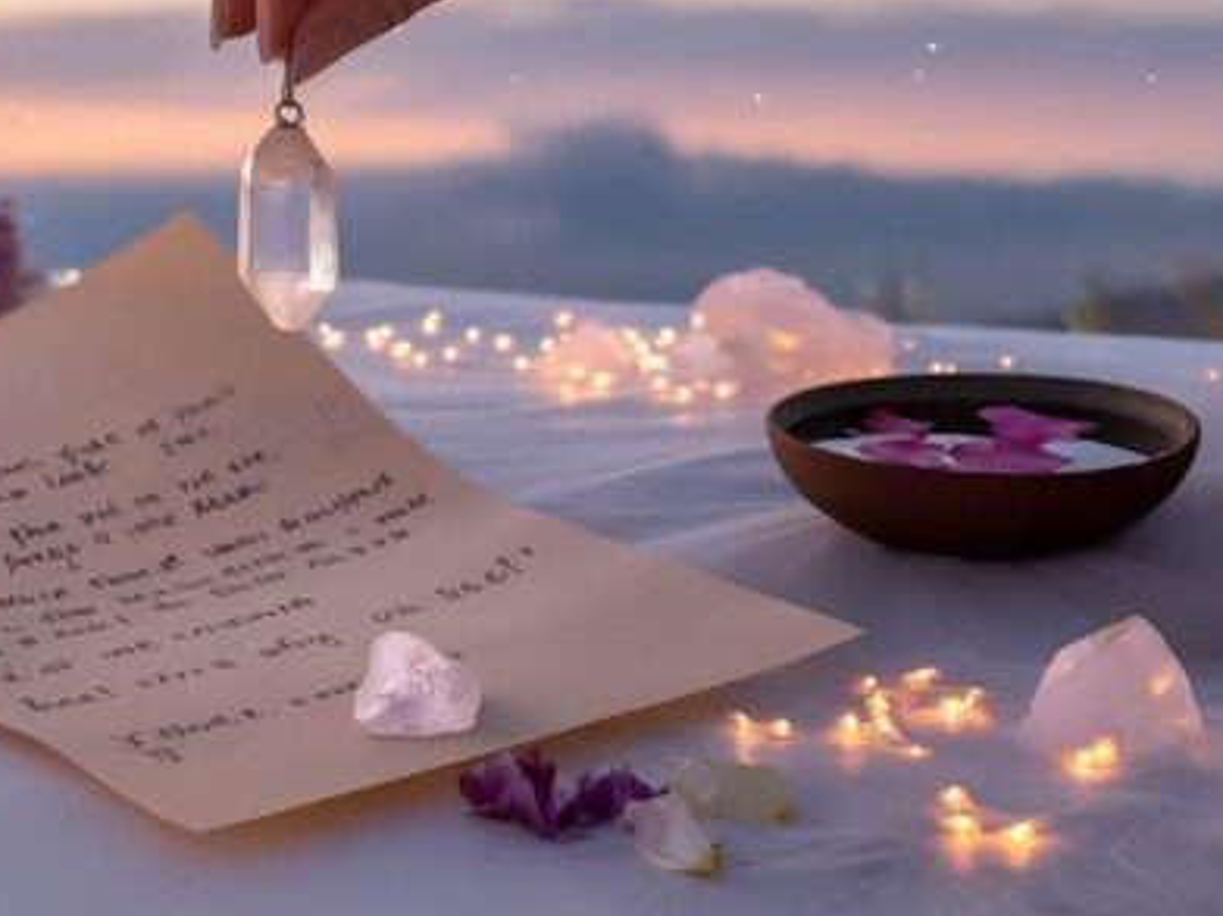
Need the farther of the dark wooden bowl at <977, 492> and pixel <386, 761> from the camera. The dark wooden bowl at <977, 492> lies farther out.
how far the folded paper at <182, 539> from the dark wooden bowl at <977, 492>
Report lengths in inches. Straight line: 8.3 inches.
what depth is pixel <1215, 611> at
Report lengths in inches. Somewhere near 34.7 inches.
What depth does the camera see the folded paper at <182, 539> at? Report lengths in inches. Maybe 36.5 inches.
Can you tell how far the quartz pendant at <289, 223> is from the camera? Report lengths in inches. It's about 35.5 inches away.
